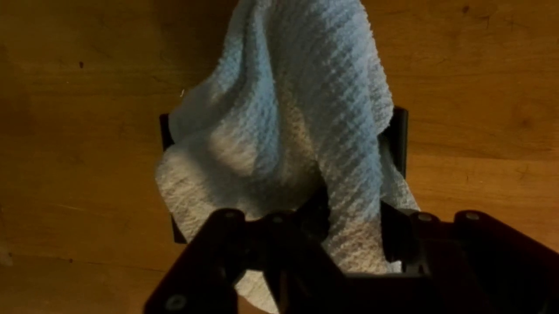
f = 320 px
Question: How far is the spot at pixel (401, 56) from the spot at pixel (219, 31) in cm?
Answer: 16.3 cm

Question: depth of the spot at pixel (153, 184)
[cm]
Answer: 34.4 cm

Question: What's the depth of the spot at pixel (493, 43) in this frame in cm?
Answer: 25.5 cm

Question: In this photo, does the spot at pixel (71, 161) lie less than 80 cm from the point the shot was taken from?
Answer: yes

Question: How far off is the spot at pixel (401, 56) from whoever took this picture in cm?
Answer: 27.0 cm

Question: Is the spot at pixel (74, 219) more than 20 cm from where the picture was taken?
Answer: yes

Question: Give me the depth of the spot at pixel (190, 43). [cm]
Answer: 30.1 cm

